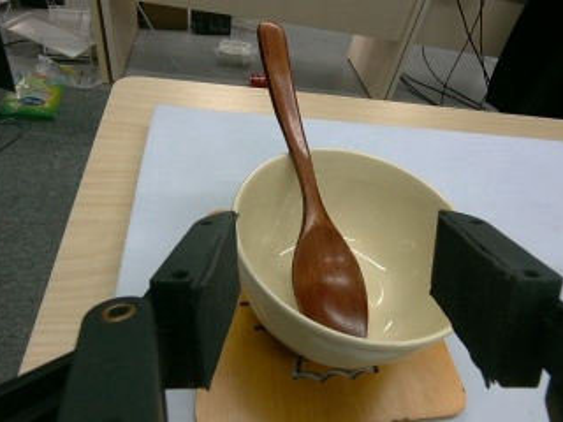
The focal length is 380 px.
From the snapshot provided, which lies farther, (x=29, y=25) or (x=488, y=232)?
(x=29, y=25)

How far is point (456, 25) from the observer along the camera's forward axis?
1.562 m

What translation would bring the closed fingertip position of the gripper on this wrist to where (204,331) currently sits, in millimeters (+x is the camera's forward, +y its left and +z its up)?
(-38, 31, -16)

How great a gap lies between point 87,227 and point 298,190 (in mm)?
149

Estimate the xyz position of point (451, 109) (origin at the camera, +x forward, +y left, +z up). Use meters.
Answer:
(0.493, -0.226, 0.135)

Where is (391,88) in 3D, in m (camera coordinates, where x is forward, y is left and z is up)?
(1.772, -0.521, 0.578)

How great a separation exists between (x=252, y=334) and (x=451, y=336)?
0.396ft

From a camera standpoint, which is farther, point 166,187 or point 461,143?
point 461,143

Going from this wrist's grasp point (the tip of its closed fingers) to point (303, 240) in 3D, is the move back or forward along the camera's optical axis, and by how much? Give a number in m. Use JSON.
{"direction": "forward", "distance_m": 0.087}

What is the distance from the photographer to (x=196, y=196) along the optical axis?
0.274 metres

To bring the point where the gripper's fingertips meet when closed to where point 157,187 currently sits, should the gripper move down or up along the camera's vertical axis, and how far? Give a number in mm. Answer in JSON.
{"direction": "up", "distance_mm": 24}

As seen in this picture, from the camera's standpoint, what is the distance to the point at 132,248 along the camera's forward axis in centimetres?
23.5

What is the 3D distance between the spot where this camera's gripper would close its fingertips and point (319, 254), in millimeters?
85

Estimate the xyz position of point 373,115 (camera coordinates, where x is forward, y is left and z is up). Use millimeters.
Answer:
(445, -109, 113)

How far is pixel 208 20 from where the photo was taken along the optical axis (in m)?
2.073

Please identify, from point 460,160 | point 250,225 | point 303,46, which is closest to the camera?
point 250,225

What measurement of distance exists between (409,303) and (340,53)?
2307mm

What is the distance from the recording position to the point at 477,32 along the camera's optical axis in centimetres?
156.4

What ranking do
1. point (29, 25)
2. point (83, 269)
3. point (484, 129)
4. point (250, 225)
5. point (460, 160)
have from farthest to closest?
point (29, 25)
point (484, 129)
point (460, 160)
point (83, 269)
point (250, 225)

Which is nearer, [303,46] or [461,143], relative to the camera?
[461,143]

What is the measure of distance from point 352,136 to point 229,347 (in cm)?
23.7

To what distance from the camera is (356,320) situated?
18.8 centimetres

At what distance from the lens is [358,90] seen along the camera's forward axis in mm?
1953

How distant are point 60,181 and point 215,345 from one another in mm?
1256

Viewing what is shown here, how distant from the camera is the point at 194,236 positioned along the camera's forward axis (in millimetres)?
90

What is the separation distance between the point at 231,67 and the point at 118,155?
1.699m

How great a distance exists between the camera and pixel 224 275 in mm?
88
